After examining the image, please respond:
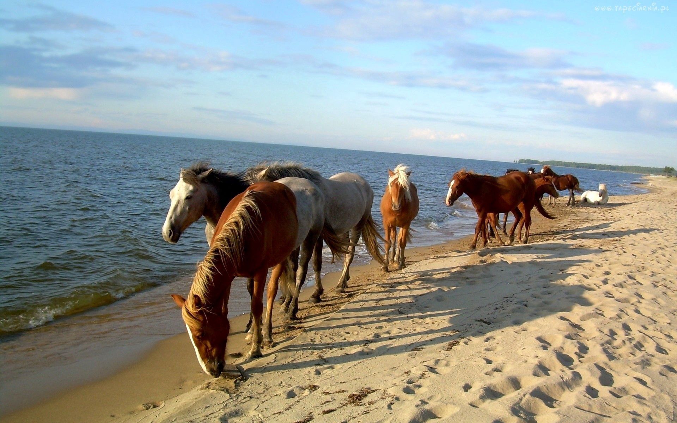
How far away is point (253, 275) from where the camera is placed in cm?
423

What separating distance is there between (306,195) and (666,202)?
28.9 metres

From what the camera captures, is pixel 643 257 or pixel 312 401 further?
pixel 643 257

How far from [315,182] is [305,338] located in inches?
97.0

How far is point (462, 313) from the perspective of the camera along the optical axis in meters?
5.41

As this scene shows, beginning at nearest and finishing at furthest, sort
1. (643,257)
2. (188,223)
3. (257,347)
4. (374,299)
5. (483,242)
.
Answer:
(257,347)
(188,223)
(374,299)
(643,257)
(483,242)

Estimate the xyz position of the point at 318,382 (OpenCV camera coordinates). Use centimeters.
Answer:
(-18, 151, 367)

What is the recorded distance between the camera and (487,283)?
6.72 metres

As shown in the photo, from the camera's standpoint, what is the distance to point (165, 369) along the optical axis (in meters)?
4.45

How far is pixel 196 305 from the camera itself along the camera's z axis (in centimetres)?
341

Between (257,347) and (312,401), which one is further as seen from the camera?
(257,347)

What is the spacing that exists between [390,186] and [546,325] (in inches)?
170

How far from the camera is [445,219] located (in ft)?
59.6

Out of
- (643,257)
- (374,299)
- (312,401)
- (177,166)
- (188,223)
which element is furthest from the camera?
(177,166)

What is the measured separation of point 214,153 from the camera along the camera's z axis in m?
71.8

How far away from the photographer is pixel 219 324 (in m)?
3.47

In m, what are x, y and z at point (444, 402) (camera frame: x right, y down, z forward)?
(0.78, 1.40, 3.04)

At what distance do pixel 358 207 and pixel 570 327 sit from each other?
148 inches

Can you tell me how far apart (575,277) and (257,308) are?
514 centimetres

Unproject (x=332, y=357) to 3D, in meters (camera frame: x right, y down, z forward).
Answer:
(-0.06, 1.50, 4.24)

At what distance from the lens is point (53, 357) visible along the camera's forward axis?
4719mm

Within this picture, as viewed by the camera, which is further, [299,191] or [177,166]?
[177,166]

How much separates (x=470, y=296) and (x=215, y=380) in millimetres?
3855
